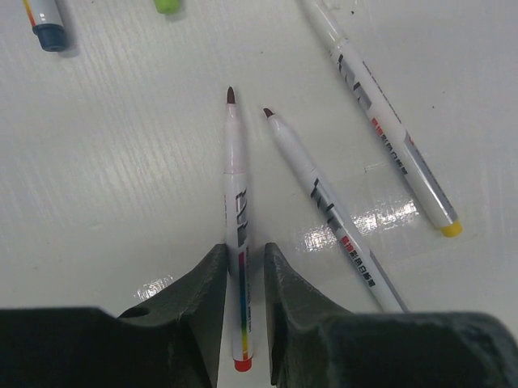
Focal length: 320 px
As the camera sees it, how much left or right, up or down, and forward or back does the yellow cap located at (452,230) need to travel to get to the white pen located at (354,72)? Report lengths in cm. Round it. Left by 5 centimeters, up by 7 centimeters and back by 2 centimeters
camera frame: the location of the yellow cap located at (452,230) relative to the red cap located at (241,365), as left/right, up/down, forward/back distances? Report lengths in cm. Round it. Right by 10 centimeters, up by 7 centimeters and back by 1 centimeter
